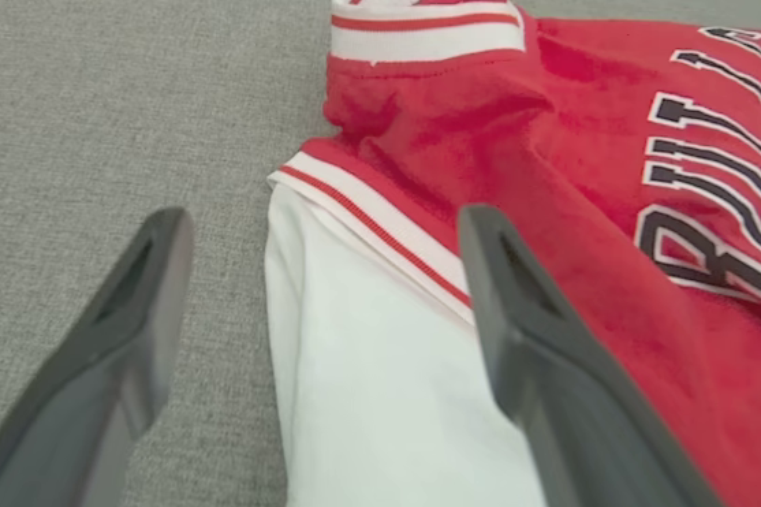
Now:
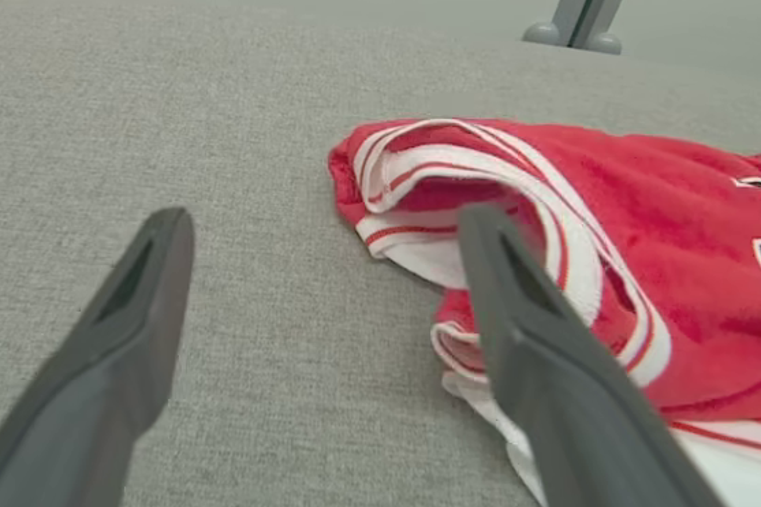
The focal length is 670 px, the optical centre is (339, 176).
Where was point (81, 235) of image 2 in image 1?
[154, 132]
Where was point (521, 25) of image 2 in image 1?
out of view
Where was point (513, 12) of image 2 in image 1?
out of view
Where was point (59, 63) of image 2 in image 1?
out of view
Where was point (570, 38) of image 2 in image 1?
out of view
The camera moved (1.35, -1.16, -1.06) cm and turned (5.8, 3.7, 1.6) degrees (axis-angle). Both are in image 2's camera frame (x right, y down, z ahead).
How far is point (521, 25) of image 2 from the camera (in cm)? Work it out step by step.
In image 1: out of view, so can't triangulate
Depth ≈ 76.3 cm
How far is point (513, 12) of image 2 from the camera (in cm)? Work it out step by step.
In image 1: out of view, so can't triangulate
Depth ≈ 75.6 cm
